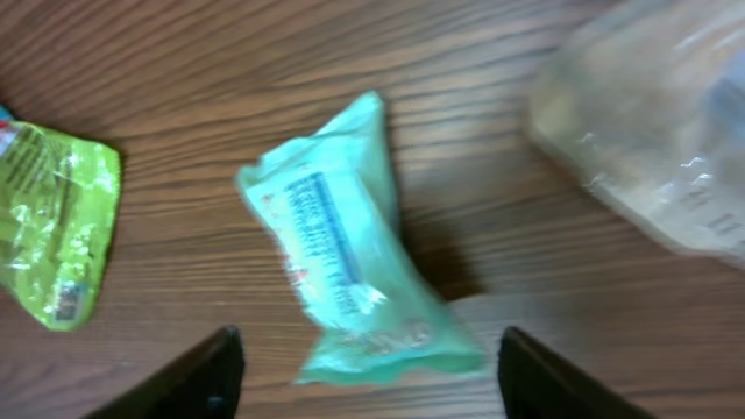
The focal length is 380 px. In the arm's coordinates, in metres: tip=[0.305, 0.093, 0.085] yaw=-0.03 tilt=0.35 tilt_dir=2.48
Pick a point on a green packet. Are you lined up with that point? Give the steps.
Green packet: at (61, 169)
Spot straight below the gripper: (410, 267)
Gap right in the picture: about -0.222 m
Gap up in the picture: about 0.027 m
Picture right, in the arm's axes = (cos(yaw), sin(yaw)) = (cos(-0.03), sin(-0.03)) = (1.000, -0.030)
Picture up, in the arm's axes = (-sin(yaw), cos(yaw)) = (0.030, 1.000)
Move = gap right * picture right + gap up * picture up = -0.222 * (1.000, -0.030) + 0.027 * (0.030, 1.000) = (-0.221, 0.034) m
Target = tip + move = (0.305, 0.093) + (-0.221, 0.034) = (0.084, 0.127) m
Length of the move = sqrt((-0.221)^2 + 0.034^2) = 0.224 m
Lined up (within 0.02 m)? 0.224 >= 0.02, so no
